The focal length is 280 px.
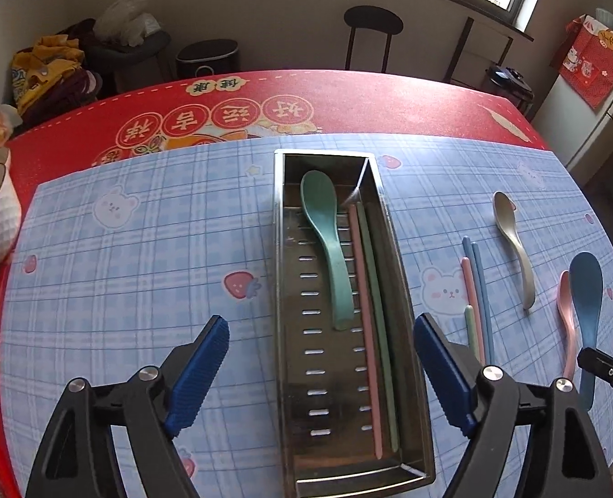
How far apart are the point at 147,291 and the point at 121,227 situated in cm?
8.1

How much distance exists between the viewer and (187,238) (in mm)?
242

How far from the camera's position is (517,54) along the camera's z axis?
3.201 ft

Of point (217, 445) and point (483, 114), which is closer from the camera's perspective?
point (217, 445)

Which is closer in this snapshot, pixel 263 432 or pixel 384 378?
pixel 263 432

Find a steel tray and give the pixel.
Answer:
(283, 284)

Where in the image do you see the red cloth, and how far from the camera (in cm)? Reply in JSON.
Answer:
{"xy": [321, 94], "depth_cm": 38.8}

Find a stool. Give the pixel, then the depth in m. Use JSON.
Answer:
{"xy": [373, 19], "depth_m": 0.808}

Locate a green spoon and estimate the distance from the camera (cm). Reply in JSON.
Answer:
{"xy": [326, 235], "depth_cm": 24.3}

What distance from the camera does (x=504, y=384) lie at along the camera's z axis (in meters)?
0.06

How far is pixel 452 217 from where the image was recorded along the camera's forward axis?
0.28 metres

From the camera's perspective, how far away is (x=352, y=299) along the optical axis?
0.22 meters

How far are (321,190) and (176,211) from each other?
145mm

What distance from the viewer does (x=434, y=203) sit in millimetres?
291

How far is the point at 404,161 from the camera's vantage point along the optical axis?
321 mm

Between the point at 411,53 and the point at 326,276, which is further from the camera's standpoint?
the point at 411,53

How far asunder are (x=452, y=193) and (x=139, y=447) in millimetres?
356

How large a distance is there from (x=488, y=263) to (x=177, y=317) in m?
0.31

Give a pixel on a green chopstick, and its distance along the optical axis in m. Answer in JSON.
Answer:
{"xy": [380, 329], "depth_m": 0.210}

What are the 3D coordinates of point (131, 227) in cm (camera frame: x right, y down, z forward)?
(-17.6, -2.0, 24.2)

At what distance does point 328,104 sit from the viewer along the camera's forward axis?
1.222 ft

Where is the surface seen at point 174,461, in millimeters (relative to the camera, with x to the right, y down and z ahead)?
(-30, 46, 43)
